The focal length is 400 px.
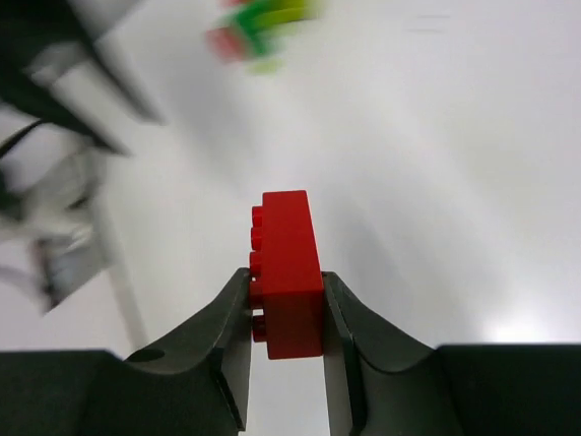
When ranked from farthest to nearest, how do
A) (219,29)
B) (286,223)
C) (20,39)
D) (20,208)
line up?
1. (219,29)
2. (20,208)
3. (20,39)
4. (286,223)

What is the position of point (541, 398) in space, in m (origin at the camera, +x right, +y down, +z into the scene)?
(0.020, 0.014, 0.031)

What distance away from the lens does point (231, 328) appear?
0.091m

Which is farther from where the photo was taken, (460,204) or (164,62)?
(164,62)

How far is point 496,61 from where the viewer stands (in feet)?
1.247

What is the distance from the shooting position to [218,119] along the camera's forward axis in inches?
20.17

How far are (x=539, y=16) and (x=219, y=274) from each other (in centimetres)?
41.7

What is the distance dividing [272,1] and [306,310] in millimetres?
465

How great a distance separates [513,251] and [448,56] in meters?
0.205

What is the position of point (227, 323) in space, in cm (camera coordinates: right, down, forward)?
(-1.5, 2.5, 9.4)

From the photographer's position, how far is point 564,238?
0.327m

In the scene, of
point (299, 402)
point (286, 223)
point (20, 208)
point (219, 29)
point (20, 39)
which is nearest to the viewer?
point (286, 223)

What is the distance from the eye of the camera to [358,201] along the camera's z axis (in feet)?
1.345

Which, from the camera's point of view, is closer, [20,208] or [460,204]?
[460,204]

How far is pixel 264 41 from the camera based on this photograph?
506mm

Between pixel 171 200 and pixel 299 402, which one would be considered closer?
pixel 299 402

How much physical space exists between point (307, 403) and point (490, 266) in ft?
0.706

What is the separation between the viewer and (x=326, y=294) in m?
0.116

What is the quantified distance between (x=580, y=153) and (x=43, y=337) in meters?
0.672

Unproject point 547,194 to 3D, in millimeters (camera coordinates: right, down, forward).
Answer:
(222, -20, 339)

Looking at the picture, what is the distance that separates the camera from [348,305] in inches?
4.13

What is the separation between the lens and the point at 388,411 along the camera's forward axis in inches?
2.08

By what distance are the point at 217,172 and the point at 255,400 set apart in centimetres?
26.5
